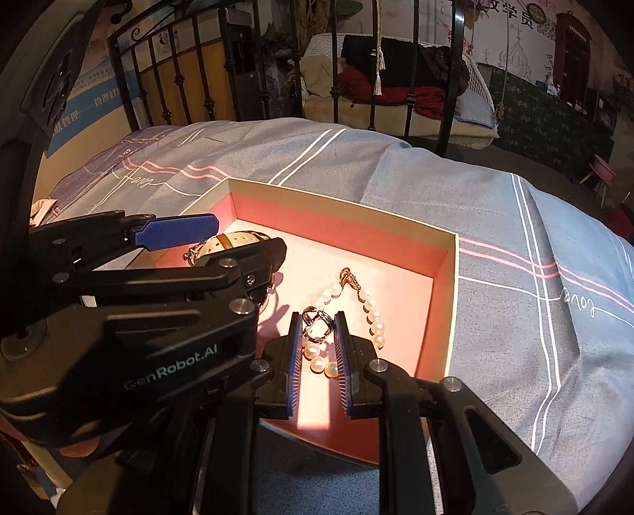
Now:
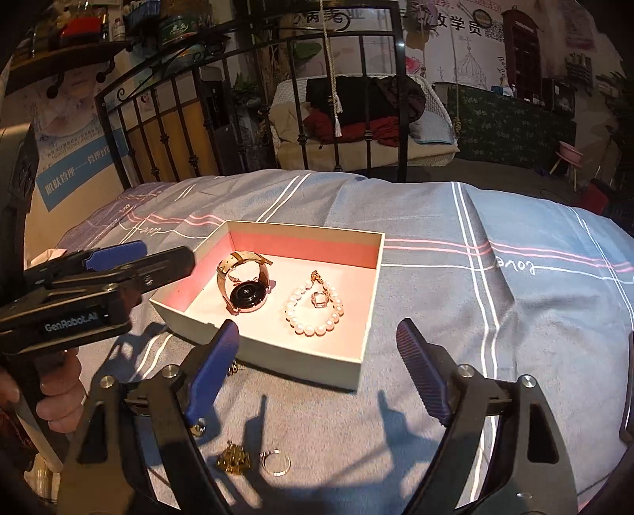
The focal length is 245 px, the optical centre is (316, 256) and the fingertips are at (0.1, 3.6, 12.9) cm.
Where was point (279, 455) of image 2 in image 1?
out of view
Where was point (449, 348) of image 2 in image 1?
[509, 415]
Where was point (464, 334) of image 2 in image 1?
[528, 397]
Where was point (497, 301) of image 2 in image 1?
[561, 349]
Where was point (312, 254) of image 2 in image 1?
[343, 241]
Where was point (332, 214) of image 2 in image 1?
[373, 185]
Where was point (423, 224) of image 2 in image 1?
[485, 222]
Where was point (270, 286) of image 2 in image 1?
[274, 282]
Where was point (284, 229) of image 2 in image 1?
[307, 200]
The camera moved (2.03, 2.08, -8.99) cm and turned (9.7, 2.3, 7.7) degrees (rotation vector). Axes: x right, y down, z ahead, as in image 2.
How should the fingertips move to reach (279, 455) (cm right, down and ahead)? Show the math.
In image 1: out of view, so can't triangulate
Depth by eye ≈ 12.5 cm
Right of the camera ≈ -2.5 cm
Down from the camera ≈ 13.7 cm
From the fingertips = (right, down, depth) - fingertips = (-2.5, 13.7, 12.5) - (0.1, 3.6, 12.9) = (-2.6, 10.1, -0.4) cm
Between the fingers? no
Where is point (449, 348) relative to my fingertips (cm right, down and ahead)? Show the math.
In image 1: (509, 415)
Lens distortion: too large to triangulate
Depth by eye ≈ 17.1 cm
Right of the camera ≈ 11.2 cm
Down from the camera ≈ 7.7 cm
From the fingertips = (right, down, depth) - fingertips = (11.2, 7.7, 17.1) - (0.1, 3.6, 12.9) = (11.1, 4.1, 4.2) cm
Between the fingers? no
